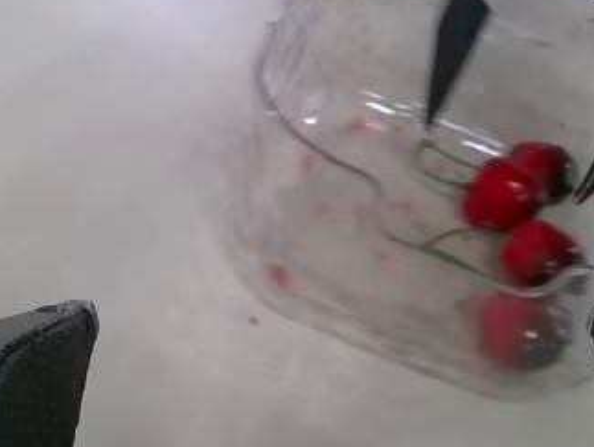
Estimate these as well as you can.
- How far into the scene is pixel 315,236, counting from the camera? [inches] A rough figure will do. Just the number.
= 11
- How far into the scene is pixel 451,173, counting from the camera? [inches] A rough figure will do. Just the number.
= 13
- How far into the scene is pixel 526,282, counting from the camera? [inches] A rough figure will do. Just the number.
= 11
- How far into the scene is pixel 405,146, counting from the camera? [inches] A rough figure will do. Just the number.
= 13
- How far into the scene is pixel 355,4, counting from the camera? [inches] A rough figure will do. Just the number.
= 12
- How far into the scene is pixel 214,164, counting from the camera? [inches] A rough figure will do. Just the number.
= 11
